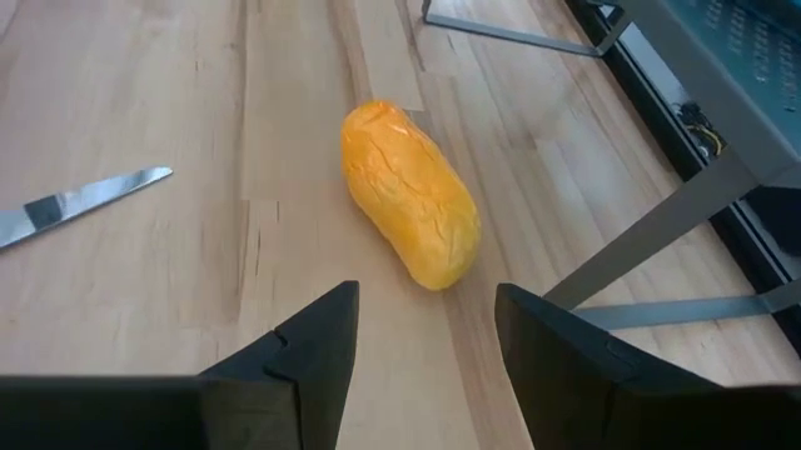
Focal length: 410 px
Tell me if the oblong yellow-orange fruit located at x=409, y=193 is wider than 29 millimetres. Yes.
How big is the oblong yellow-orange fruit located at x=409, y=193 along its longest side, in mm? 112
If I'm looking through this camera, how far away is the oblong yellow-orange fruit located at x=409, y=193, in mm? 213
